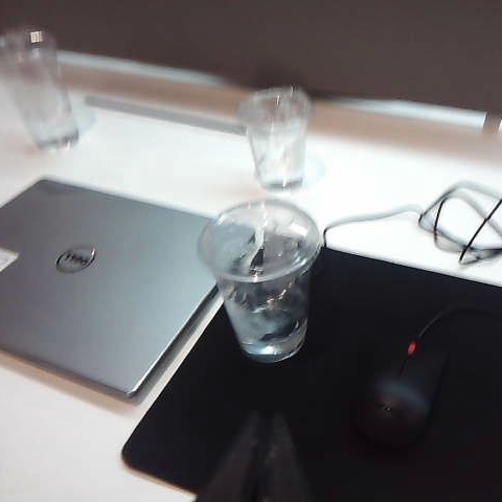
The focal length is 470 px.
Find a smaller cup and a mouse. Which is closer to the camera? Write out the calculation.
Smaller cup: at (276, 114), depth ≈ 57.5 cm
Mouse: at (396, 397), depth ≈ 36.9 cm
Comparison: 36.9 < 57.5
Closer to the camera: mouse
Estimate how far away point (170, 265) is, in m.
0.513
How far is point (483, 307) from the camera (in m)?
0.468
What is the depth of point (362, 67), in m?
0.747
